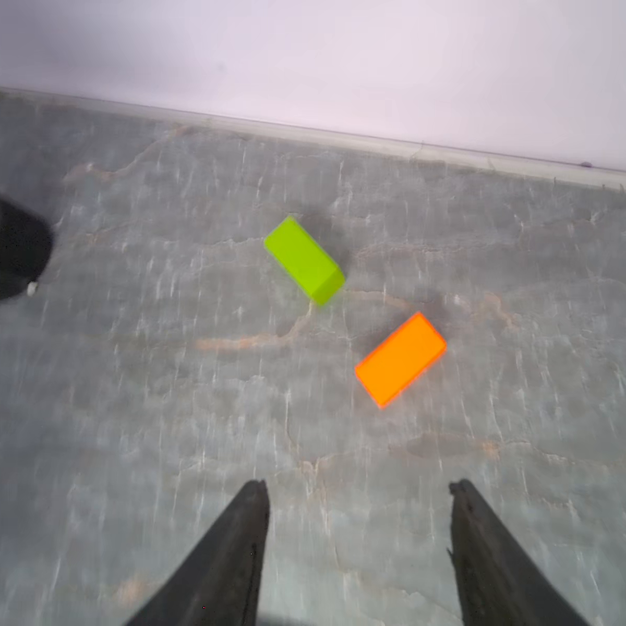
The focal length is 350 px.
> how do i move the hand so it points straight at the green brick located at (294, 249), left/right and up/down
It needs 1.8 inches left and 0.1 inches up.
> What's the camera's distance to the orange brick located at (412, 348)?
The orange brick located at (412, 348) sits about 9.5 inches away.
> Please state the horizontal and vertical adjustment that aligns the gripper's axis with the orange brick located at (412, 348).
To line the gripper up with the orange brick located at (412, 348) in its own frame, it should move 1.6 inches right and 1.8 inches down.
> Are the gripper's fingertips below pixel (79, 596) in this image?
No.
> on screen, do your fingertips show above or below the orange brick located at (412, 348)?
In the photo, the fingertips are below the orange brick located at (412, 348).
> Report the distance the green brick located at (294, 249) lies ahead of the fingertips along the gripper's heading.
Estimated 7.8 inches.
